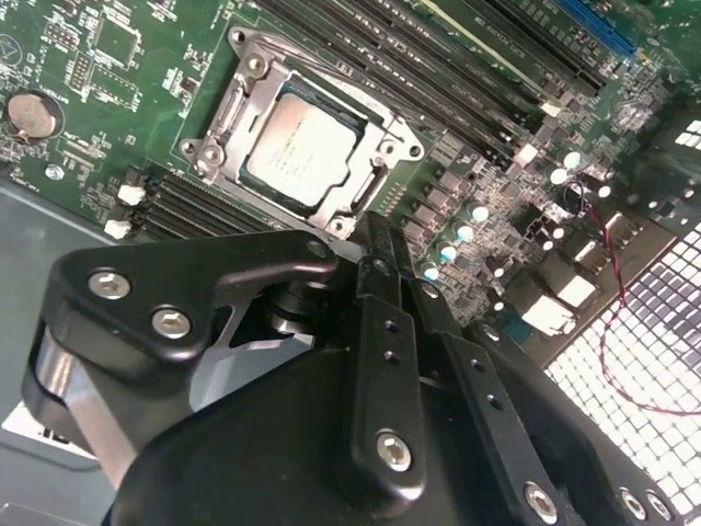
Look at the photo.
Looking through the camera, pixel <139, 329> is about 6.6 cm away.
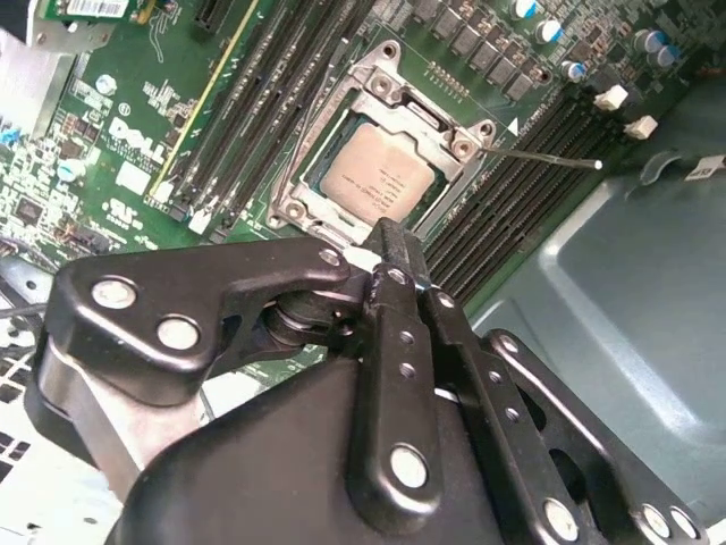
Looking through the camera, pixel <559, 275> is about 22.0 cm away.
